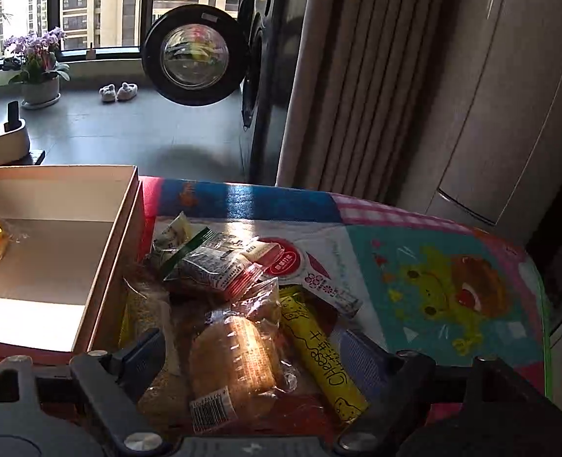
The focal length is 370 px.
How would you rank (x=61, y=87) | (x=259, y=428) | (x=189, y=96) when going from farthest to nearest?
1. (x=61, y=87)
2. (x=189, y=96)
3. (x=259, y=428)

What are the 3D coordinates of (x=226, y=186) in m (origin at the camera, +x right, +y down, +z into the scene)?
(-0.062, -0.048, 0.415)

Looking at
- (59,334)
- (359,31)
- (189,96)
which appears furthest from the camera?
(189,96)

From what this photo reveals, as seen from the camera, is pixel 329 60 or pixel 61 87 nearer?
pixel 329 60

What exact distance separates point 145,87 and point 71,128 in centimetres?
68.9

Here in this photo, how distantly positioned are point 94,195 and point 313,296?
0.22 metres

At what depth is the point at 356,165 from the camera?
0.84 m

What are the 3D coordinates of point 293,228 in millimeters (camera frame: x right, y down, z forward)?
(14, 0, 381)

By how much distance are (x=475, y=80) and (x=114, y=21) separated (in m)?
2.41

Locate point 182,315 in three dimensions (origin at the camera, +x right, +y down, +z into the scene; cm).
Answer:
(-7.7, 6.9, 27.6)

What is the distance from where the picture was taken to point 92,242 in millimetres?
311

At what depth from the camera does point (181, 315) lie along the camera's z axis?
0.28 metres

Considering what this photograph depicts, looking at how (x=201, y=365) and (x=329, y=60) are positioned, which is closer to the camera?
(x=201, y=365)

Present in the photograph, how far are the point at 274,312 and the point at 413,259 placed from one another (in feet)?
0.68

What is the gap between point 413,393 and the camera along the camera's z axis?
7.1cm

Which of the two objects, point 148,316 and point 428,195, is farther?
point 428,195

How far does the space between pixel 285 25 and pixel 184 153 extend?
824 mm

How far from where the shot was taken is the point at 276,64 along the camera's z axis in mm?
1056

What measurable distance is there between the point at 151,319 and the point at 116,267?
0.146 feet

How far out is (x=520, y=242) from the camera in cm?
67.3

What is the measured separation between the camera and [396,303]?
32.5 cm

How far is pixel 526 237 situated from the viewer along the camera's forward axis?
668mm

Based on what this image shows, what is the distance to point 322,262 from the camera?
350mm
